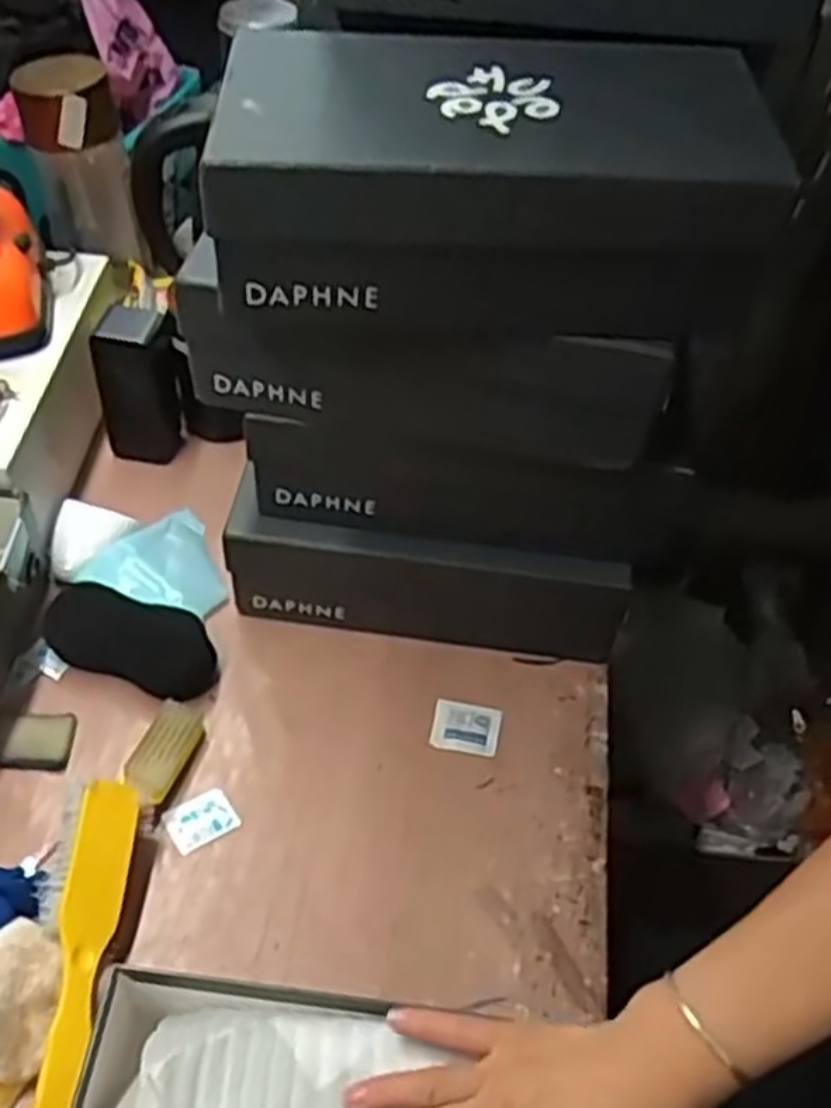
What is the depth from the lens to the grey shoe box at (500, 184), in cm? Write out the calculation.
Edge pixels: (202, 177), (794, 199)
Actual size across the line of sight ≈ 33.9 cm
Apparent size = √((794 − 202)² + (199 − 177)²) = 592 px
Focal length ≈ 1000 px
Depth = focal length × actual size / apparent size = 1000 × 33.9 / 592 = 57.3 cm
